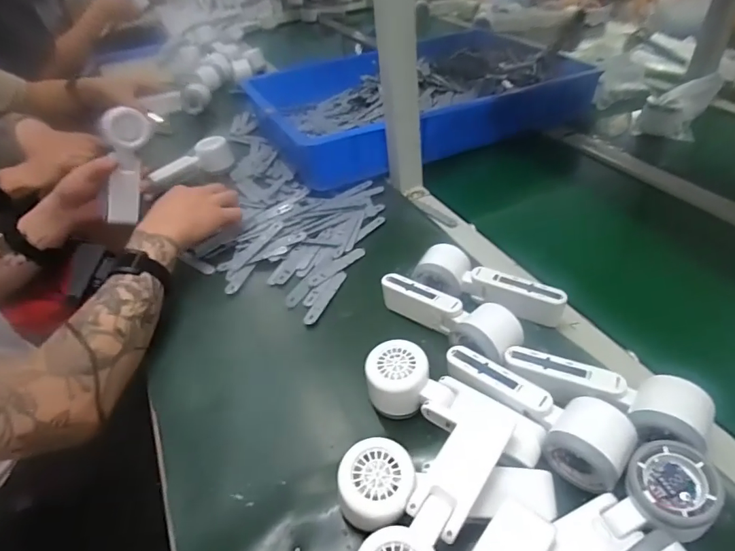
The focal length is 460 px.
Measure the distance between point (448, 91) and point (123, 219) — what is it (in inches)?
23.26

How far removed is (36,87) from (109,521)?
984 millimetres

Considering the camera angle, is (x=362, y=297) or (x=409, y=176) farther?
(x=409, y=176)

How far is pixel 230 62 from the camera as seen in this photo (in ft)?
3.993

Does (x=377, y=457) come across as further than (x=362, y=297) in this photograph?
No

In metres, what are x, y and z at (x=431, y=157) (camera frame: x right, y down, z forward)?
(0.108, -0.195, 0.753)

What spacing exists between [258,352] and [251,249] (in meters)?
0.176

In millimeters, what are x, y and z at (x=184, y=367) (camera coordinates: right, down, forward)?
(-191, 97, 496)

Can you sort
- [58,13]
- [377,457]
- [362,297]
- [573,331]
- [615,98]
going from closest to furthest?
[377,457] < [573,331] < [362,297] < [615,98] < [58,13]

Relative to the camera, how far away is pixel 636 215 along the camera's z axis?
0.683 m

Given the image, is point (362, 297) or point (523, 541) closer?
point (523, 541)

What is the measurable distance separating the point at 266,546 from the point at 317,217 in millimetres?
434

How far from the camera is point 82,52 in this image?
1.545 metres

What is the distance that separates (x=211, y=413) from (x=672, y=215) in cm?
66.3

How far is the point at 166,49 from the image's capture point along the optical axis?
4.504 feet

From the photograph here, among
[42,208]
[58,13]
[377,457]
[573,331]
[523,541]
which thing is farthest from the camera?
[58,13]

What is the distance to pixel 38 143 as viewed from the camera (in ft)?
2.715

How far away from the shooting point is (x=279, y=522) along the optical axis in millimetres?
379

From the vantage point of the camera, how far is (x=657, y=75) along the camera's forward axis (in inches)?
40.12

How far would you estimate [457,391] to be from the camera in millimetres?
407

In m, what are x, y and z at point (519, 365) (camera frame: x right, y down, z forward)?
(0.139, 0.082, 0.407)

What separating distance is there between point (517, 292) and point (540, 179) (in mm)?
376

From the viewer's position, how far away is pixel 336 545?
36.0cm
